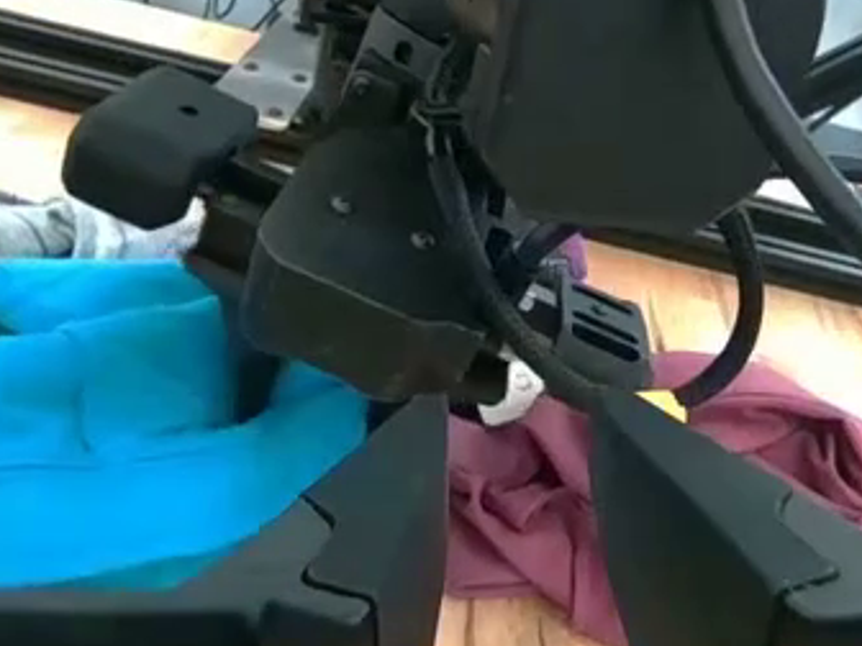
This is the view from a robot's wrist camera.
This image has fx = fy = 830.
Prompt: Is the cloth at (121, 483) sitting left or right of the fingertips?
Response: left

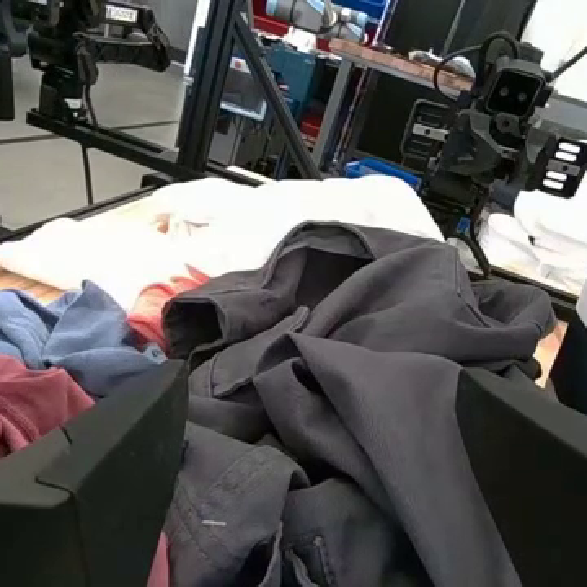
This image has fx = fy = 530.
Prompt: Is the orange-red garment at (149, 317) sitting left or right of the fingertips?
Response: left

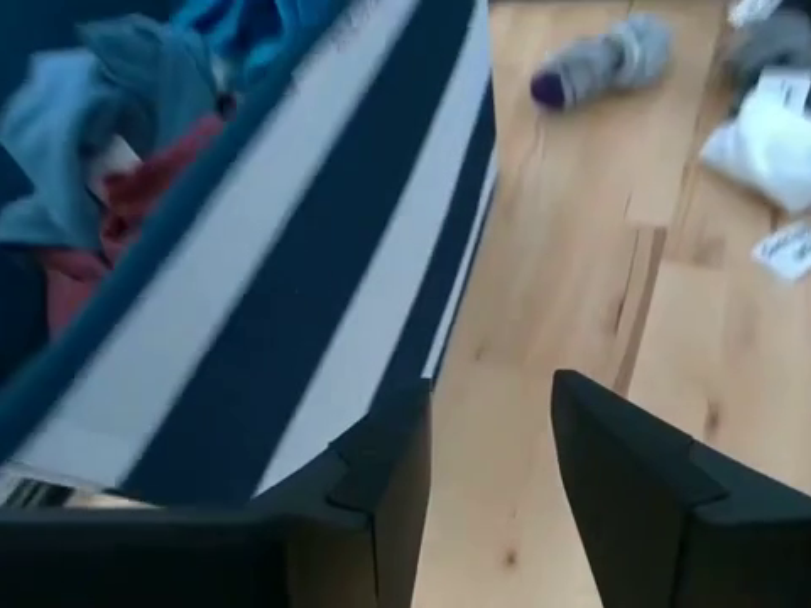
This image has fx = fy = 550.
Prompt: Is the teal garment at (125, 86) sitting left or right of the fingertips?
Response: left

